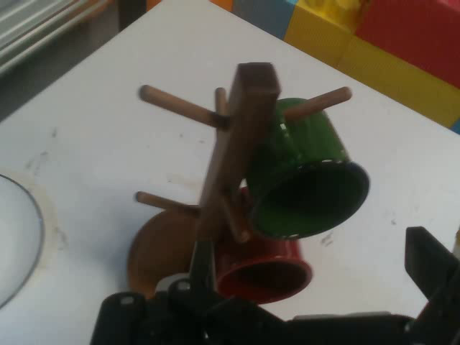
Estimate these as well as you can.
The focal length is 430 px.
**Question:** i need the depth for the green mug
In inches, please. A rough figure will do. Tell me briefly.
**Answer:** It's roughly 14 in from the lens.

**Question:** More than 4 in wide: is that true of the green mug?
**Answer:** no

